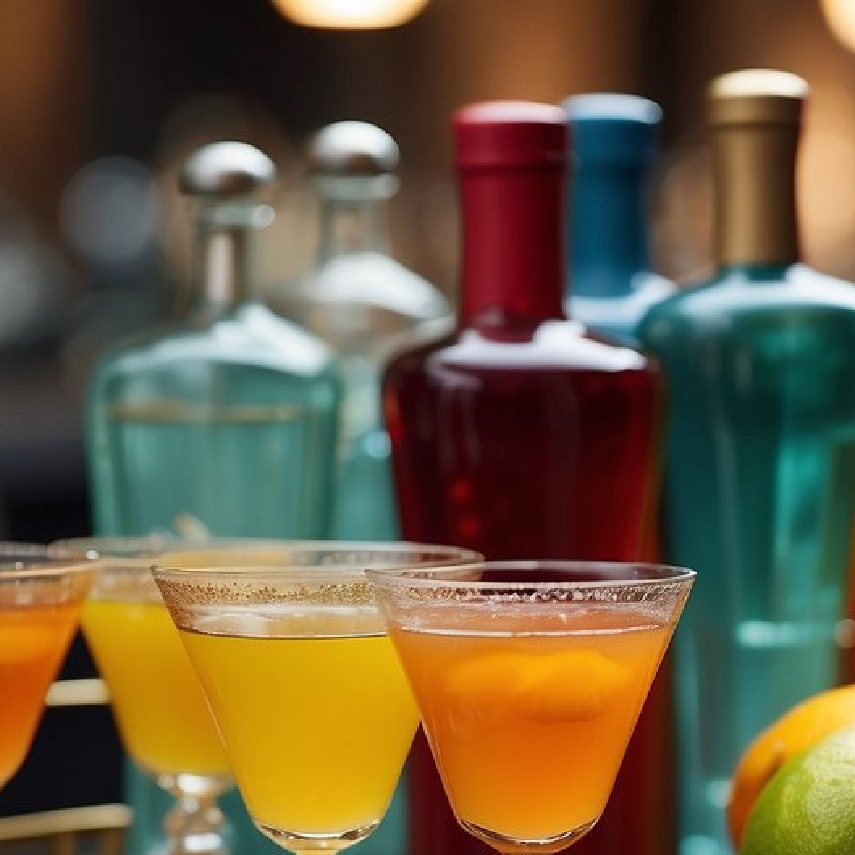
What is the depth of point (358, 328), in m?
1.764
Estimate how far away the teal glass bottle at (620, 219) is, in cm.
172.1
